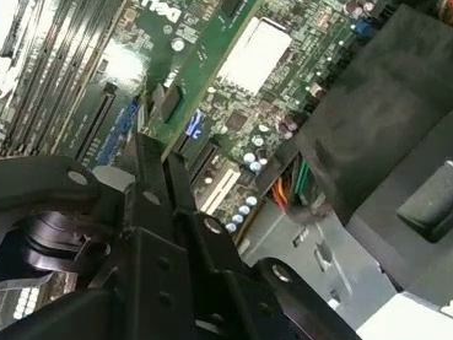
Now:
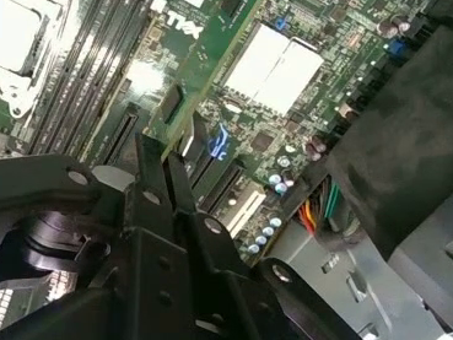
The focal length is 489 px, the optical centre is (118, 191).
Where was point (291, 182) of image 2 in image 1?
[265, 160]
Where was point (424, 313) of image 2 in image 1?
[380, 276]
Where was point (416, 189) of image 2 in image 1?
[373, 158]
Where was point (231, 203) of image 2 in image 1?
[207, 181]
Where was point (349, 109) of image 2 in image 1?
[319, 88]
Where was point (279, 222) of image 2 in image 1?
[254, 201]
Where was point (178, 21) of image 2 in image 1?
[152, 2]
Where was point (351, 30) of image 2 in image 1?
[319, 10]
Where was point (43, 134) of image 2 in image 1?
[24, 114]
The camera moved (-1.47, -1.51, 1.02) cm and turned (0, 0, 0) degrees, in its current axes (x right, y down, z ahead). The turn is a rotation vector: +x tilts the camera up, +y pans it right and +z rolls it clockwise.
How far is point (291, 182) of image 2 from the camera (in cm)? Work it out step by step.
In image 1: (265, 160)
Lens distortion: small
With the camera's turn undone = (265, 160) rotated by (0, 0, 0) degrees = (265, 160)
Parallax in x = 265 - 291 = -26 px
Pixels from centre = 265 - 118 = 147 px
Depth = (focal length * move right - pixels from centre * move ahead) / parallax = (489 * (-1.47) - 147 * 1.02) / (-26) = (-718.83 - 149.94) / (-26) = -868.77 / (-26) = 33.4 cm
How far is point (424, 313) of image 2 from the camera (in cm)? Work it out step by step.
In image 1: (380, 276)
Lens distortion: small
With the camera's turn undone = (380, 276) rotated by (0, 0, 0) degrees = (380, 276)
Parallax in x = 380 - 424 = -44 px
Pixels from centre = 380 - 118 = 262 px
Depth = (focal length * move right - pixels from centre * move ahead) / parallax = (489 * (-1.47) - 262 * 1.02) / (-44) = (-718.83 - 267.24) / (-44) = -986.07 / (-44) = 22.4 cm
